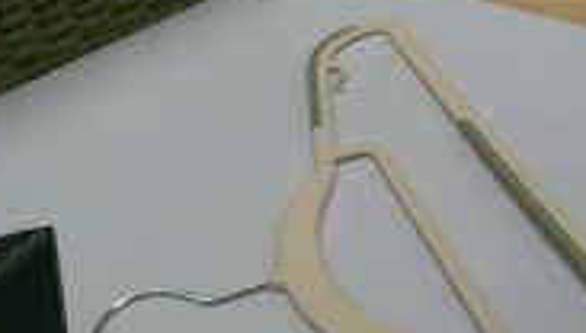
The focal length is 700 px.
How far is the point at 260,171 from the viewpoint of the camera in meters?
0.355

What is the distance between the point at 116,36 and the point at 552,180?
0.314m

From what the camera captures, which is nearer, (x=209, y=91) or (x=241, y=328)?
(x=241, y=328)

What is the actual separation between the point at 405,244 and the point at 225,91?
0.565 ft

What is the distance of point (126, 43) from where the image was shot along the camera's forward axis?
493 millimetres

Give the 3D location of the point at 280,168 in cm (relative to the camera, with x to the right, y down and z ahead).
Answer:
(-0.6, 0.1, 35.7)

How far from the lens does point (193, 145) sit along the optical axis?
382 mm

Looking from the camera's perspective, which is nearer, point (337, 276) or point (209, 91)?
point (337, 276)

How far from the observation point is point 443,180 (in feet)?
1.086

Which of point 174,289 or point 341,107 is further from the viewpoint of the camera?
point 341,107

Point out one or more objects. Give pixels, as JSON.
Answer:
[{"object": "hanger", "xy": [353, 289]}]

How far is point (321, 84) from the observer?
0.410 metres

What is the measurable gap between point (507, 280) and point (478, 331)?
0.030 m

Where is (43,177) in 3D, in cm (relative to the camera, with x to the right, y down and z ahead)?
(-13.1, 0.6, 37.5)

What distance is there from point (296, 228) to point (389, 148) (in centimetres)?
7.4

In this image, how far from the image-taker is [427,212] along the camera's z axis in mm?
313

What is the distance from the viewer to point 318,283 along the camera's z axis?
285 mm

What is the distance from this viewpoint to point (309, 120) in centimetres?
38.8
